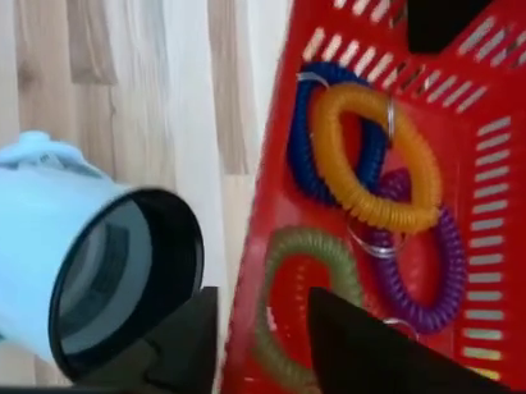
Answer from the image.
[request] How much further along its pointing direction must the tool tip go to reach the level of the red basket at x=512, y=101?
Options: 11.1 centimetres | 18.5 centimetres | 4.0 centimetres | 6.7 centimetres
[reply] 6.7 centimetres
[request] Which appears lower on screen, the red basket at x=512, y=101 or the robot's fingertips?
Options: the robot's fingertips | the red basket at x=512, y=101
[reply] the robot's fingertips
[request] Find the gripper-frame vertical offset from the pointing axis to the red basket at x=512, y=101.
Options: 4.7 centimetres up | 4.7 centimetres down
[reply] 4.7 centimetres up
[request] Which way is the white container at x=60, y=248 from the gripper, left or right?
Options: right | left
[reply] left
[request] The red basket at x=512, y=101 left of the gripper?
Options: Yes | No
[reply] No
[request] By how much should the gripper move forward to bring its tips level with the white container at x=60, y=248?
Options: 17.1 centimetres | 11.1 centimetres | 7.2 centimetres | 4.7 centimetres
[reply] 7.2 centimetres
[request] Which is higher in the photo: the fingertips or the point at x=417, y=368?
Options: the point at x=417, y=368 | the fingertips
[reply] the fingertips
